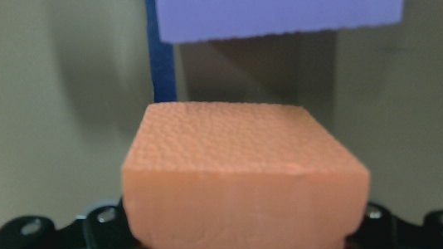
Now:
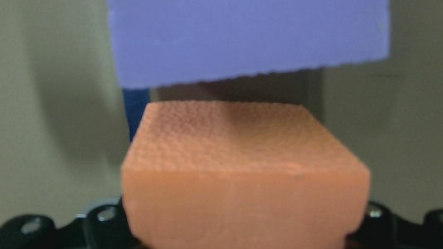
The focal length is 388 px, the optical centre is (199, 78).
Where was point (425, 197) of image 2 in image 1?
[425, 165]
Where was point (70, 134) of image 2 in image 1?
[99, 95]
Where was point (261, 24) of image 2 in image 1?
out of view
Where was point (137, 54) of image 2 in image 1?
[179, 11]
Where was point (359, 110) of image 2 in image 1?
[368, 81]
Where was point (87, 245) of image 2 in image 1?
on the gripper
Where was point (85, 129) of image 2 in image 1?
[113, 90]
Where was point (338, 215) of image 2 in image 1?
moved
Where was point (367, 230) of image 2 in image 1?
on the gripper
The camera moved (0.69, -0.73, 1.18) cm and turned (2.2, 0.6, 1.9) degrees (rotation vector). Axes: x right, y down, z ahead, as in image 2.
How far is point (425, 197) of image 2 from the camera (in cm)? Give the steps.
In image 1: (425, 165)
Lens distortion: small
With the camera's turn undone = (425, 165) rotated by (-2.2, -0.6, -1.9) degrees = (425, 173)
Shift in y = 173 − 197 = -24 px
Pixels from centre = 173 − 78 = 95 px
Depth = (focal length × move down − pixels from centre × move ahead) / shift = (388 × (-0.73) − 95 × 1.18) / (-24) = (-283.24 − 112.1) / (-24) = -395.34 / (-24) = 16.5 cm
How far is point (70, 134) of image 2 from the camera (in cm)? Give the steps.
In image 1: (99, 95)
Lens distortion: small
With the camera's turn undone = (99, 95) rotated by (-2.2, -0.6, -1.9) degrees = (95, 113)
Shift in x = 95 − 70 = 25 px
Pixels from centre = 95 − 199 = -104 px
Depth = (focal length × move right − pixels from centre × move ahead) / shift = (388 × 0.69 − (-104) × 1.18) / 25 = (267.72 − (-122.72)) / 25 = 390.44 / 25 = 15.6 cm
